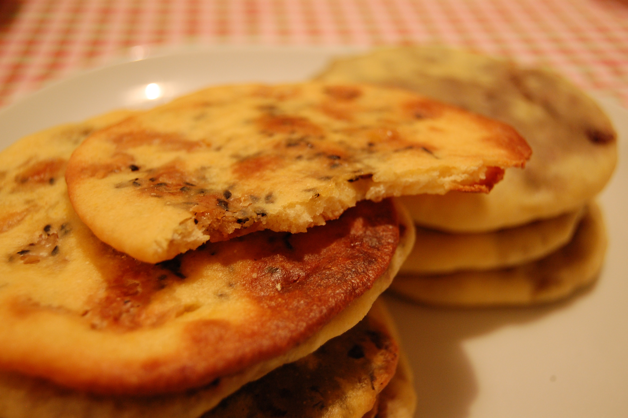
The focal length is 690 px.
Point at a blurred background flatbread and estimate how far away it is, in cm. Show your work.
Position in the image: (513, 104)
Endpoints: (337, 59), (601, 187)
Size in the image = sqrt((601 - 337)**2 + (187 - 59)**2) = 293 px
Real size ~ 7.9 cm
Distance = focal length * real size / size in the image = 690 * 7.9 / 293 = 18.6 cm
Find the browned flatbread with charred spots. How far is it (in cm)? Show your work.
Position in the image: (273, 161)
Endpoints: (69, 189), (515, 133)
Size in the image = sqrt((515 - 69)**2 + (189 - 133)**2) = 450 px
Real size ~ 9.6 cm
Distance = focal length * real size / size in the image = 690 * 9.6 / 450 = 14.7 cm
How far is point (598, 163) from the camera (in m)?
0.176
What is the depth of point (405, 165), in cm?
14.5
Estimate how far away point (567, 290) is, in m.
0.180
